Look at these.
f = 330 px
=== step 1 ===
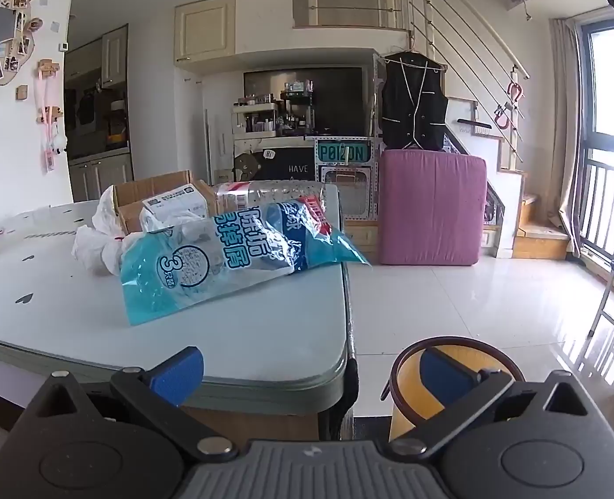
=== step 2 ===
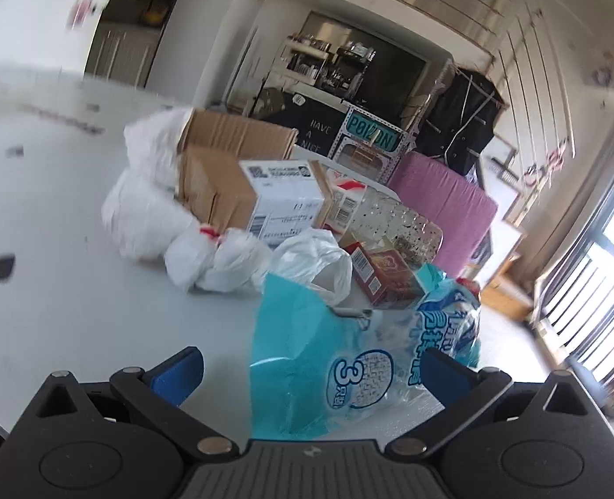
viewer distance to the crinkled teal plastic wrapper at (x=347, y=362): 0.15 m
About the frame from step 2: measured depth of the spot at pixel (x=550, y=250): 2.41 m
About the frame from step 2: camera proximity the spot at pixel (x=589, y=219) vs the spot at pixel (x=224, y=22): the spot at pixel (x=224, y=22)
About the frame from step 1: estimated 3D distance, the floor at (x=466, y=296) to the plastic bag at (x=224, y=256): 1.81 m
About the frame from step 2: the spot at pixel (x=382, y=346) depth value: 0.16 m
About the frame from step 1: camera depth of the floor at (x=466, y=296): 1.75 m
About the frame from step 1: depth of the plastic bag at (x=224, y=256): 0.26 m
